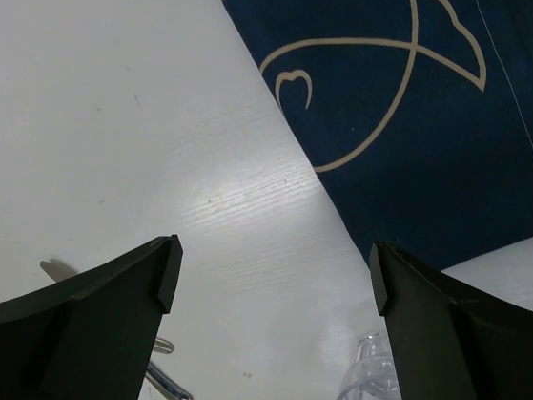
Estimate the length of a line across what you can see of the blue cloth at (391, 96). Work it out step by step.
Real span ~ 19.0 cm
Opposite edges: (296, 137), (519, 43)
Apparent span = sqrt((519 - 296)**2 + (137 - 43)**2) = 242 px
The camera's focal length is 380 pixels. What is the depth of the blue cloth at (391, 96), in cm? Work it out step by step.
Distance from the camera = focal length * real span / apparent span = 380 * 19.0 / 242 = 29.8 cm
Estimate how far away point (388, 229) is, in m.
0.328
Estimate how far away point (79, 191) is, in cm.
39.8
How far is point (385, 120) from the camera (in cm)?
31.4
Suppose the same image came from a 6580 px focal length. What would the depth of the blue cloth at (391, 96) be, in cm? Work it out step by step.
Distance from the camera = focal length * real span / apparent span = 6580 * 19.0 / 242 = 516.6 cm
